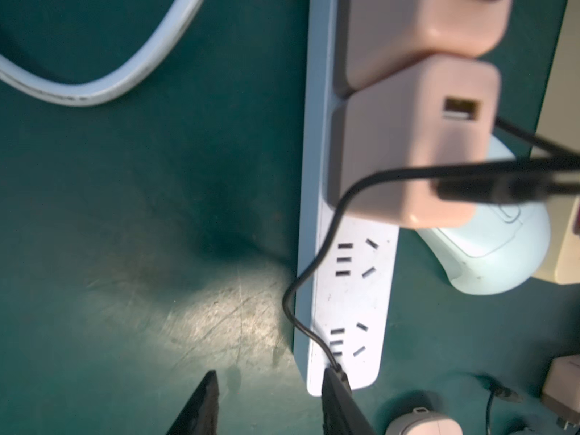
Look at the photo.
1. Where along the depth axis is the surface at x=101, y=324, counting from the camera?
1. 11 cm 2. 21 cm
1. 11 cm
2. The surface at x=73, y=109 or the surface at x=346, y=375: which one is farther away from the camera?
1. the surface at x=346, y=375 2. the surface at x=73, y=109
1. the surface at x=346, y=375
3. The surface at x=475, y=299 nearer to the lens than the surface at x=32, y=42?
1. No 2. Yes
1. No
4. If I'm looking through this camera, how far away is the surface at x=51, y=270?
1. 10 cm 2. 20 cm
1. 10 cm
5. Tell me the distance from the viewpoint to the surface at x=92, y=309.
1. 11 cm 2. 21 cm 3. 30 cm 4. 15 cm
1. 11 cm
